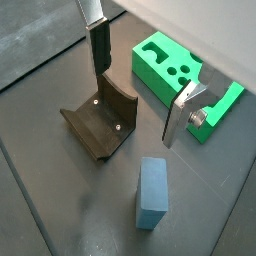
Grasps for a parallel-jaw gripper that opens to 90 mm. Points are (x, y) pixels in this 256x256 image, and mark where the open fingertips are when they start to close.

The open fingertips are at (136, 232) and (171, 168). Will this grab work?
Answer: Yes

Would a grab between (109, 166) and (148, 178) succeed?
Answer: No

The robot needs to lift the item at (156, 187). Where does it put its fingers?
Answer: [[130, 190], [170, 193]]

